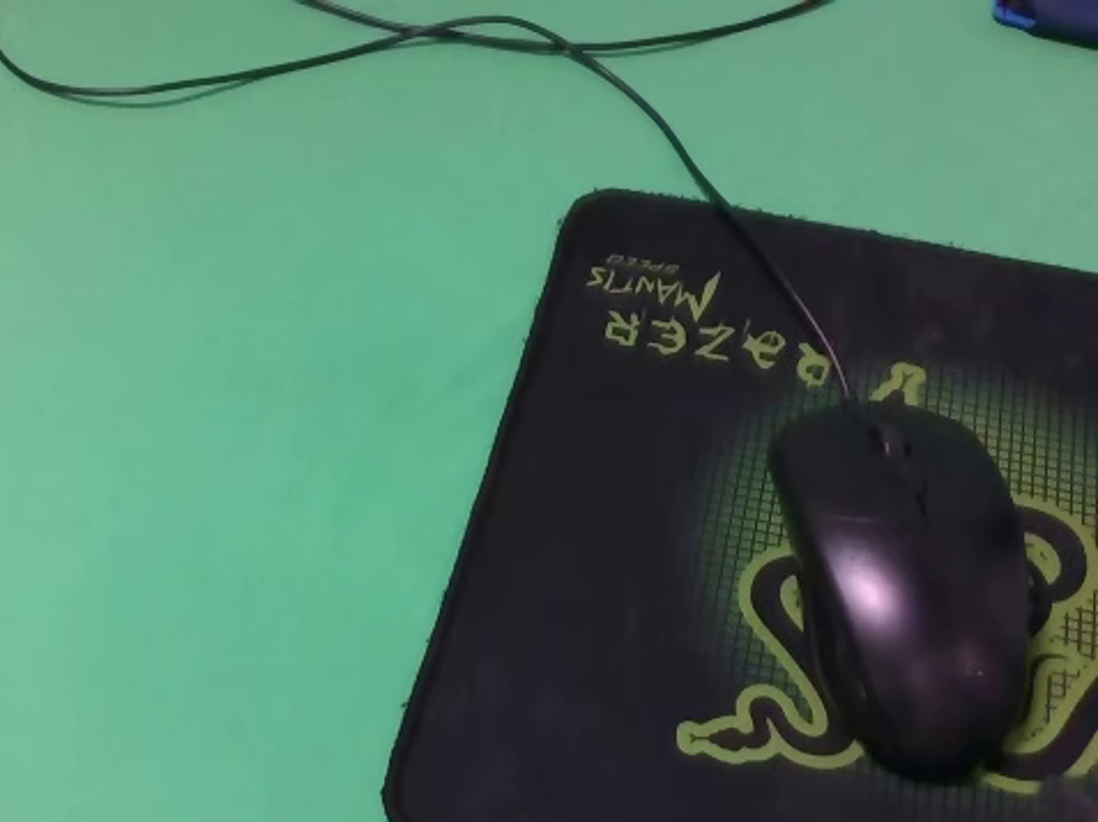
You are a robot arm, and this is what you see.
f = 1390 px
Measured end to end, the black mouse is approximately 0.108 m.
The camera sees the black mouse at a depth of 0.370 m.
